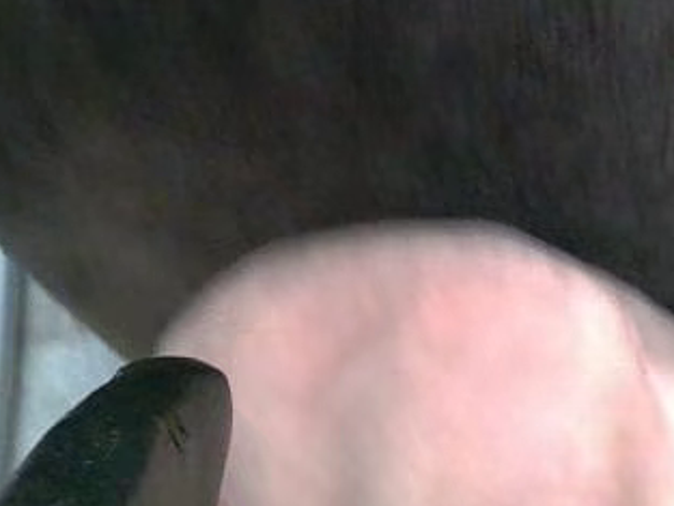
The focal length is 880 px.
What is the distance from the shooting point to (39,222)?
0.222 m

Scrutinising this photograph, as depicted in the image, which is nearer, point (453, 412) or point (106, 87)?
point (453, 412)

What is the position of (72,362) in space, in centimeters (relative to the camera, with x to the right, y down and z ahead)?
(-14.7, 6.2, 49.1)

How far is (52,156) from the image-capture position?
0.640 feet

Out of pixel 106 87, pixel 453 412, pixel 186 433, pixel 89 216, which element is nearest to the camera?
pixel 186 433

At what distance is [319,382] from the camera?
0.155 m

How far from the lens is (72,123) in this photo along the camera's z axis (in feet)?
0.602

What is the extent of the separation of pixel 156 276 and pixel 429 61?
109 mm

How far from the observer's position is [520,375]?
15.0cm

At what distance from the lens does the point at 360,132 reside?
0.164 metres

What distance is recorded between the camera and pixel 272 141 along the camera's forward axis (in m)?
0.173

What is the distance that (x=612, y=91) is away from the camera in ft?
0.479

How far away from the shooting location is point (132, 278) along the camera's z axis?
23.3 cm

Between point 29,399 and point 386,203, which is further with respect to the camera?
point 29,399

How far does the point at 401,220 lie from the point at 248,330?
40 mm

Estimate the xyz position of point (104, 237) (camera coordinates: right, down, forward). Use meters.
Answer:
(-0.057, -0.003, 0.220)

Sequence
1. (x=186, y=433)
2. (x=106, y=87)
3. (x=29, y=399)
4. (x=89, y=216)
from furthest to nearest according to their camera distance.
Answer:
(x=29, y=399), (x=89, y=216), (x=106, y=87), (x=186, y=433)

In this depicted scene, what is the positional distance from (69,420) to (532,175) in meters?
0.108

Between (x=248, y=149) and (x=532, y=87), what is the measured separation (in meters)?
0.058

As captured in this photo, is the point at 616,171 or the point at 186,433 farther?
the point at 616,171

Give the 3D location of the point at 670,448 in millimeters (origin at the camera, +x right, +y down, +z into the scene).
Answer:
(60, 36, 151)

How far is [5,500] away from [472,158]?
0.115 metres

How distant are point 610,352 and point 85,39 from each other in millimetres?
110
